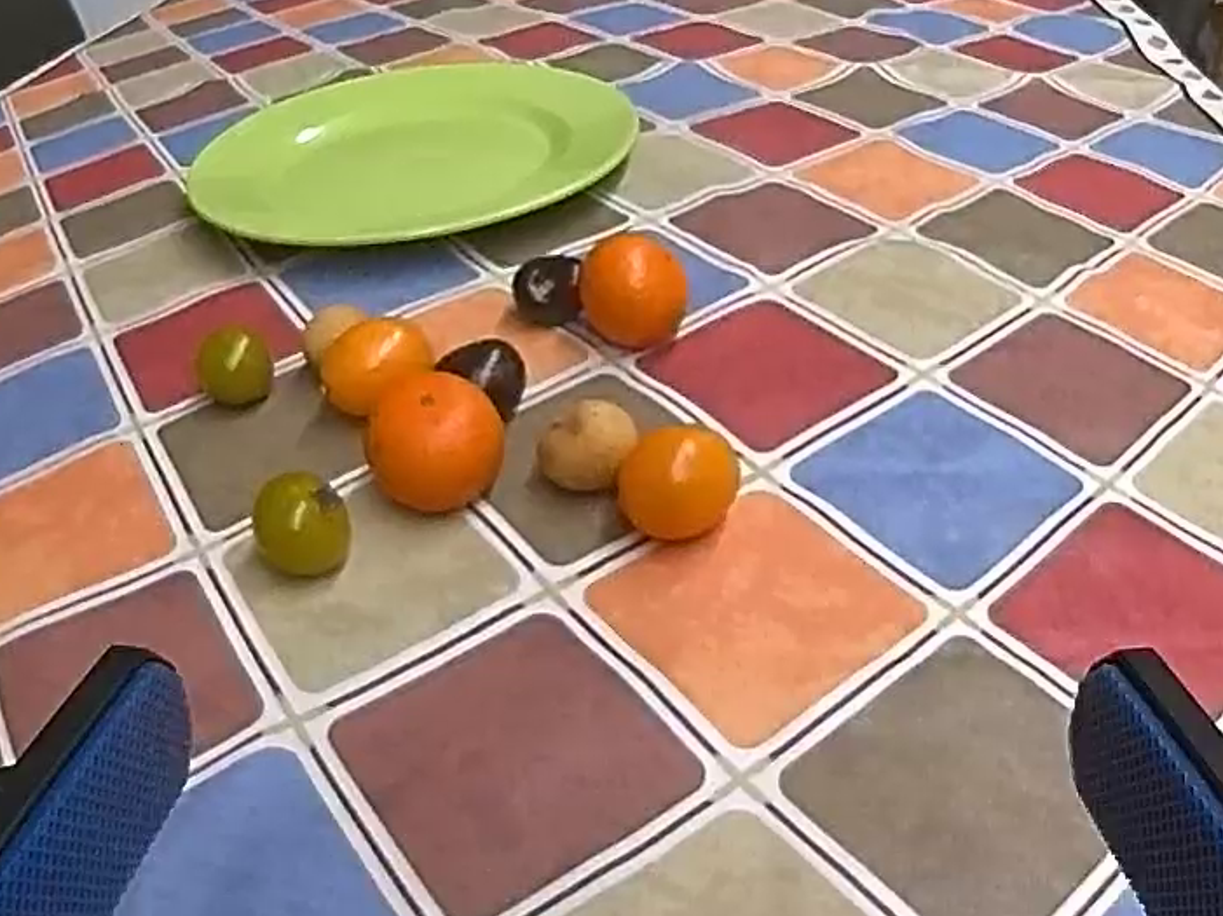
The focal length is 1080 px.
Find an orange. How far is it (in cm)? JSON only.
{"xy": [437, 435], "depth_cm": 29.5}
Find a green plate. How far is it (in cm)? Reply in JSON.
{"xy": [464, 143], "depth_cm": 54.2}
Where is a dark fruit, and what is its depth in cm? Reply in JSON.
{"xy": [485, 363], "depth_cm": 33.6}
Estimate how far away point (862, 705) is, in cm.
24.2
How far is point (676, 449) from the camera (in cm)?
28.8
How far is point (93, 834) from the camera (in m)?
0.084
